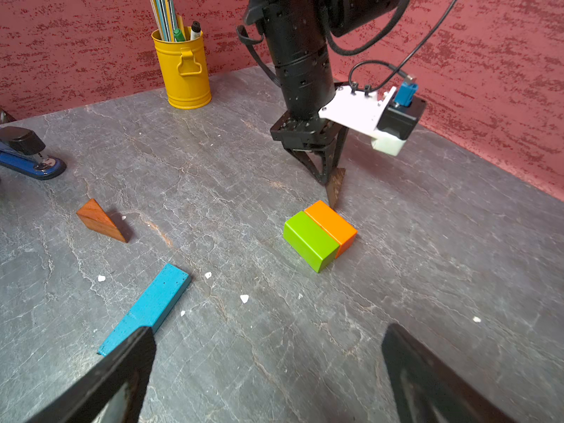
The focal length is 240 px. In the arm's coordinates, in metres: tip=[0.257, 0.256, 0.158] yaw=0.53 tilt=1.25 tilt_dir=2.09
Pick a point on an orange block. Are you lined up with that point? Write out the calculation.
Orange block: at (343, 232)
Spot straight below the gripper: (264, 404)
Error right in the image ≈ 0.088 m
Error up in the image ≈ 0.143 m
Image right, in the arm's axes = (cos(yaw), sin(yaw)) = (cos(0.53), sin(0.53)) = (0.863, 0.506)
Image up, in the arm's axes = (-sin(yaw), cos(yaw)) = (-0.506, 0.863)
Move = error right × image right + error up × image up = 0.088 × (0.863, 0.506) + 0.143 × (-0.506, 0.863) = (0.004, 0.168) m
New position = tip + move = (0.257, 0.256) + (0.004, 0.168) = (0.261, 0.424) m
Distance to move = √(0.004² + 0.168²) = 0.168 m
Lined up (within 0.02 m)? 0.168 ≥ 0.02, so no
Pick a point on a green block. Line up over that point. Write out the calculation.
Green block: at (308, 238)
Spot straight below the gripper: (264, 404)
Error right in the image ≈ 0.047 m
Error up in the image ≈ 0.134 m
Image right, in the arm's axes = (cos(yaw), sin(yaw)) = (cos(0.53), sin(0.53)) = (0.863, 0.506)
Image up, in the arm's axes = (-sin(yaw), cos(yaw)) = (-0.506, 0.863)
Move = error right × image right + error up × image up = 0.047 × (0.863, 0.506) + 0.134 × (-0.506, 0.863) = (-0.027, 0.139) m
New position = tip + move = (0.257, 0.256) + (-0.027, 0.139) = (0.230, 0.395) m
Distance to move = √((-0.027)² + 0.139²) = 0.142 m
Lined up already (within 0.02 m)? 0.142 ≥ 0.02, so no
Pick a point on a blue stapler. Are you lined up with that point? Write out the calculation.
Blue stapler: at (9, 146)
Spot straight below the gripper: (264, 404)
Error right in the image ≈ -0.354 m
Error up in the image ≈ 0.252 m
Image right, in the arm's axes = (cos(yaw), sin(yaw)) = (cos(0.53), sin(0.53)) = (0.863, 0.506)
Image up, in the arm's axes = (-sin(yaw), cos(yaw)) = (-0.506, 0.863)
Move = error right × image right + error up × image up = -0.354 × (0.863, 0.506) + 0.252 × (-0.506, 0.863) = (-0.433, 0.038) m
New position = tip + move = (0.257, 0.256) + (-0.433, 0.038) = (-0.176, 0.294) m
Distance to move = √((-0.433)² + 0.038²) = 0.435 m
Lined up (within 0.02 m)? 0.435 ≥ 0.02, so no
